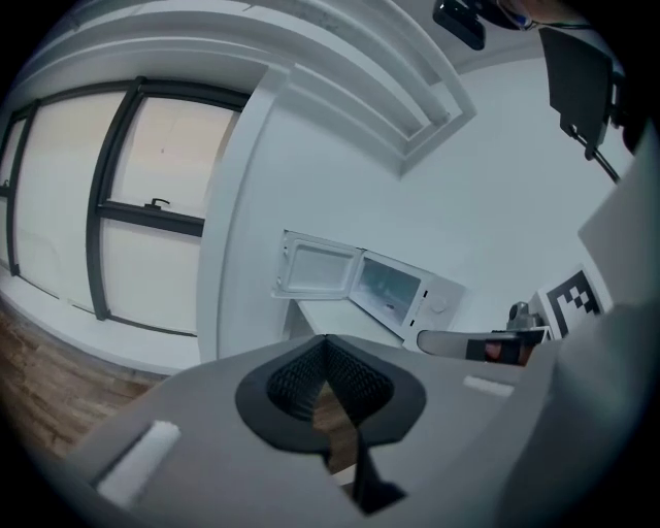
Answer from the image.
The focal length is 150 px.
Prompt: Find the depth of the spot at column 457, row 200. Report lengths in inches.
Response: 25.4 in

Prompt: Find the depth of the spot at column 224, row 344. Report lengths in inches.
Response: 28.6 in

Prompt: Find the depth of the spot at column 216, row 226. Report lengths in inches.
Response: 22.4 in

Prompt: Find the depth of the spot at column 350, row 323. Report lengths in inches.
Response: 20.5 in

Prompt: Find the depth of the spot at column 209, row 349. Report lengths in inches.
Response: 26.7 in

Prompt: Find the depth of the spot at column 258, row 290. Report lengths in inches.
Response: 29.5 in

